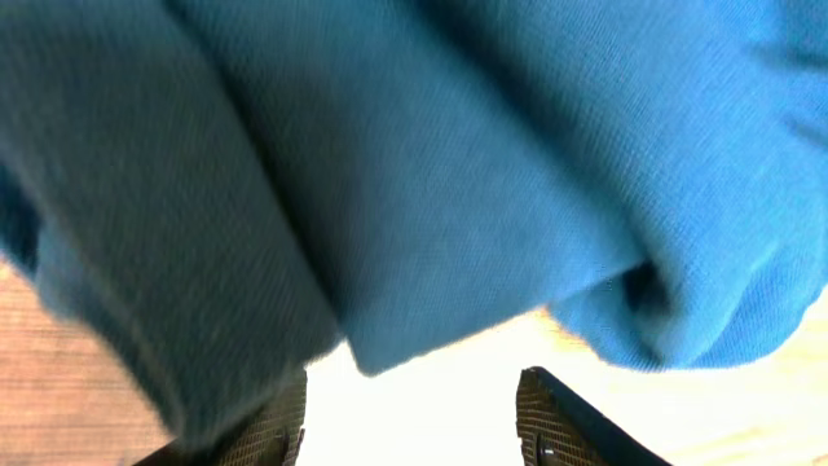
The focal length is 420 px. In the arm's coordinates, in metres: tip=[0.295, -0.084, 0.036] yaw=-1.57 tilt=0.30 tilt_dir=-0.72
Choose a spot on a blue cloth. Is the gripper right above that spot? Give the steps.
Blue cloth: at (375, 172)
Where the gripper would land: (400, 349)
Gap right in the picture ~ -0.006 m
Gap up in the picture ~ 0.045 m
Picture right, in the arm's axes = (cos(yaw), sin(yaw)) = (cos(-1.57), sin(-1.57)) = (0.001, -1.000)
Picture up, in the arm's axes = (-sin(yaw), cos(yaw)) = (1.000, 0.001)
Move = gap right * picture right + gap up * picture up = -0.006 * (0.001, -1.000) + 0.045 * (1.000, 0.001) = (0.045, 0.006) m
Goal = tip + move = (0.295, -0.084) + (0.045, 0.006) = (0.340, -0.078) m
Distance to move = sqrt(0.045**2 + 0.006**2) = 0.045 m
Lined up (within 0.02 m)? 0.045 >= 0.02, so no
